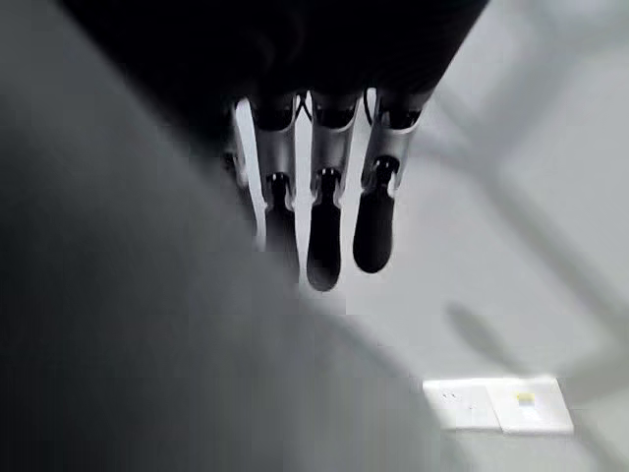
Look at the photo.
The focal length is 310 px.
Where along the depth axis is point (247, 405), counting from the camera (centimetres)? A rough figure will do. Reply in plain English.
Answer: 8 cm or so.
Camera distance of point (507, 178) (centimetres)? A rough figure will do. Reply in plain English.
Answer: I'd estimate 36 cm.
Looking at this photo, what's the depth of point (233, 205) (centimetres)? A rough figure will do. Reply in plain English.
Answer: 10 cm from the camera.
How far does the camera sit from point (264, 400) (centimetres)? A rough figure will do. Reply in plain English.
Answer: About 8 cm.
Give the 3D distance separating point (233, 205) and point (103, 88). [centimetres] A rough figure will do. Reply in plain English.
Answer: ~4 cm
What depth does the camera see point (103, 88) at (centimetres)? A rough figure will do. Reply in plain English.
Answer: That's 6 cm.
How far is it from point (507, 178) over to point (258, 440) (centimetres)? A rough figure will do. Reply in plain English.
Answer: Around 40 cm.
how far is point (264, 400) from point (101, 118) in real life
[centimetres] A rough figure will do. Reply in plain English.
Answer: 8 cm
